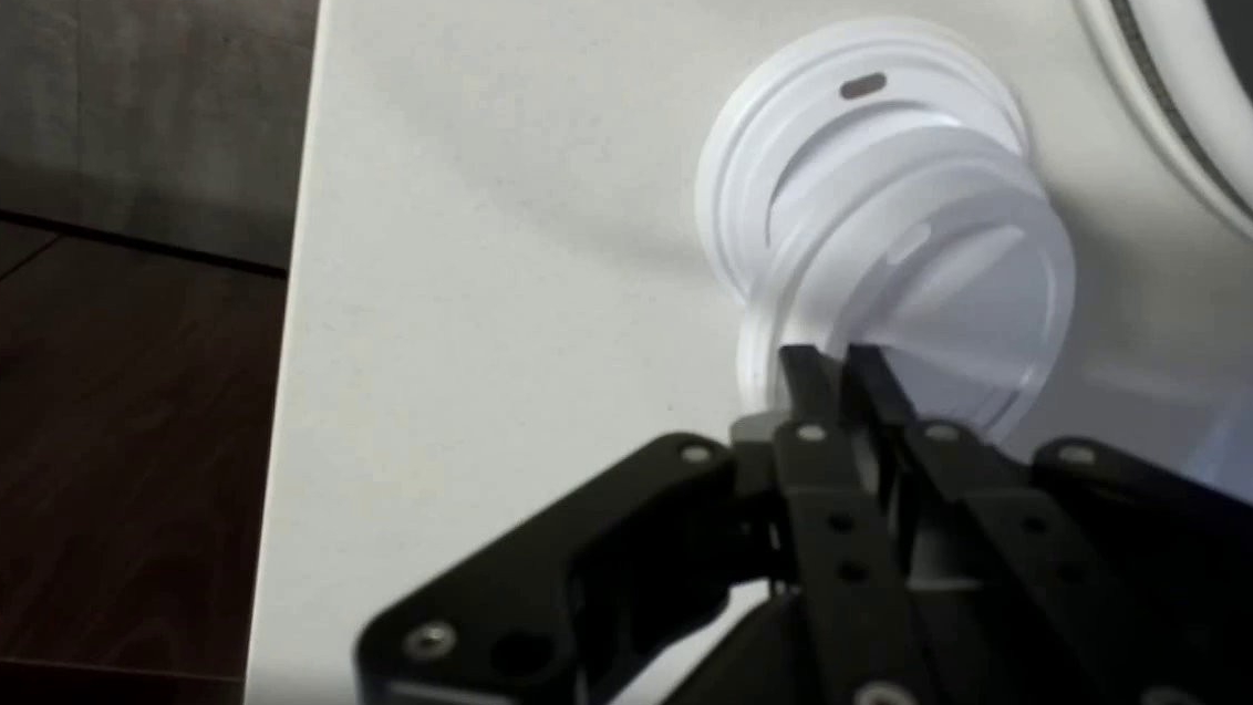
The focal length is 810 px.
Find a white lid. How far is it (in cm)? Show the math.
Pixel: (966, 302)
Endpoints: (728, 284), (1049, 198)
Size in pixels = sqrt((1049 - 728)^2 + (284 - 198)^2) = 332 px
Actual size: about 7.7 cm
Distance = focal length * actual size / size in pixels = 810 * 7.7 / 332 = 18.8 cm
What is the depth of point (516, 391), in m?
0.234
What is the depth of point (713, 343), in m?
0.234
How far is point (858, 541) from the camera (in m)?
0.094
